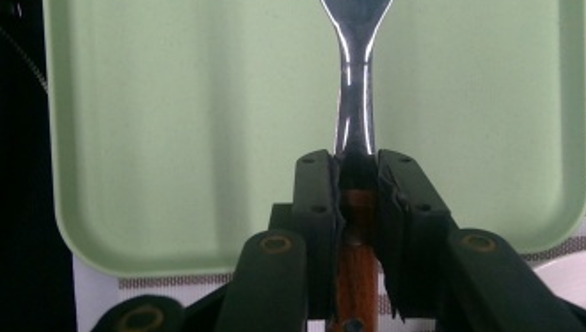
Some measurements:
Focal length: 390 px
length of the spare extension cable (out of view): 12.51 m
**Let me know the depth of the spot at pixel (213, 237). Give it in mm. A rough figure will do.**
Looks like 202 mm.

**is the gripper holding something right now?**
Yes, it is.

**quick q: the green tray at (164, 105) farther from cam than the wooden handle at (354, 292)?**
Yes

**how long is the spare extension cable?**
12.51 m

**Depth reading at the spot at pixel (425, 238), in mm? A rough figure will do.**
Depth: 73 mm.

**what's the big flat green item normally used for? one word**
Carrying

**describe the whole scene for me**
A black two-jaw gripper is holding a utensil with a shiny metal shaft and a brown wooden handle. Behind it is a pale green tray with rounded corners and nothing else visible on it. The tray rests on a light surface with a patterned strip, and the left edge of the view is dark.

